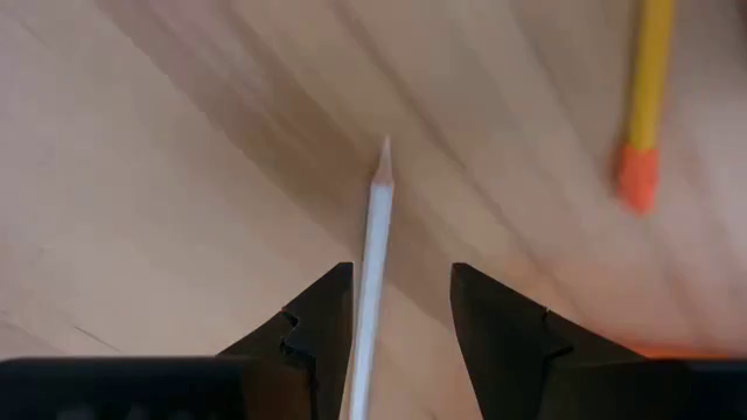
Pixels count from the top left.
### If you walked around to the far side and faced the camera, would the whitish pencil seen at (382, 184) be on your right or left relative to the long yellow pencil seen at (639, 168)? Format: JSON
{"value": "right"}

### If the camera were centred on the whitish pencil seen at (382, 184) and should pan to centre the long yellow pencil seen at (639, 168), which pan direction would be an error, left or right? Format: JSON
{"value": "left"}

